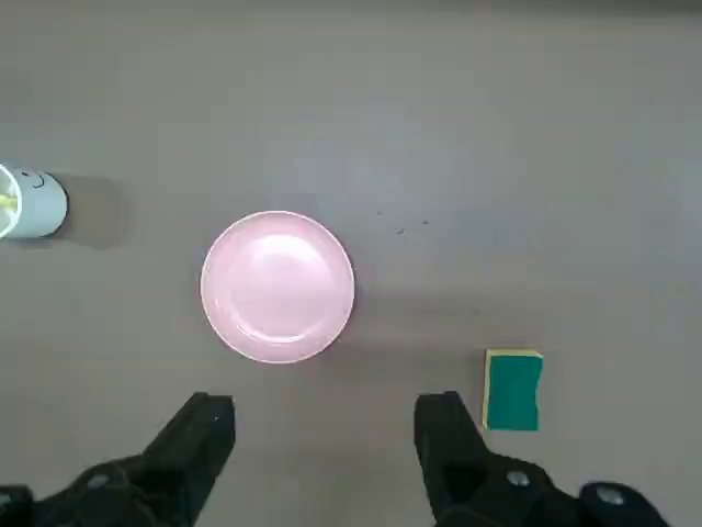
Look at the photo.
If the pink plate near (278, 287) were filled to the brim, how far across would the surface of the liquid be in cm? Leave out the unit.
19

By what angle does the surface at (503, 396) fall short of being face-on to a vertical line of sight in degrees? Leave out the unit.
3

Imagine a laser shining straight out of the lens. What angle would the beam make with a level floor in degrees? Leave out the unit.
85

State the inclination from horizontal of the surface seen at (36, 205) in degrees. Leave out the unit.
89

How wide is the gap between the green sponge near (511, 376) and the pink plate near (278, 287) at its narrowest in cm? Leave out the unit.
18

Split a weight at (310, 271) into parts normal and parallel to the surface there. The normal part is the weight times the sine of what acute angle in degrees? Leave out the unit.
88

